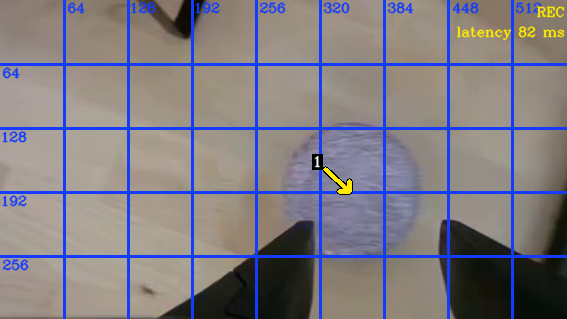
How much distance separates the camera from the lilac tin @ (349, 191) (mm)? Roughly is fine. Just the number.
186
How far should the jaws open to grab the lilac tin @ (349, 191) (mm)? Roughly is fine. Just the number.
60
